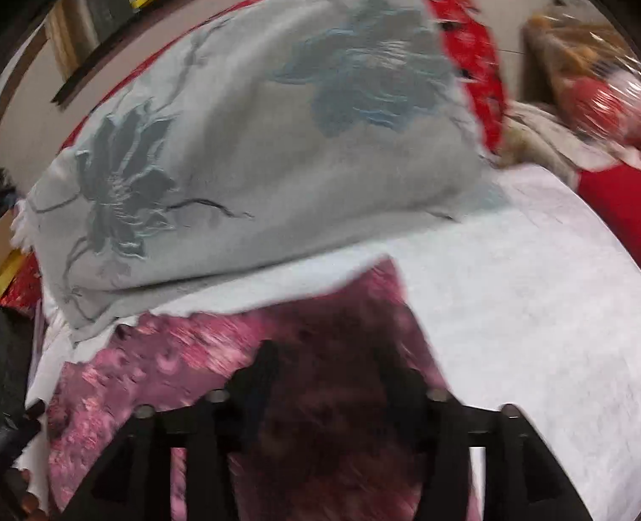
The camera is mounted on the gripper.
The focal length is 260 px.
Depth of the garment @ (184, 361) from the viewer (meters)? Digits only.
0.170
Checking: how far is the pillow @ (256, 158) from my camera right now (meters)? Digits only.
0.183
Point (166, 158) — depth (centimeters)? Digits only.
17.9
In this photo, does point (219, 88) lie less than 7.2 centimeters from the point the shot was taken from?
no
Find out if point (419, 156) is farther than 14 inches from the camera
no
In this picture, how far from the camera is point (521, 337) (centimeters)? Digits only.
12.4
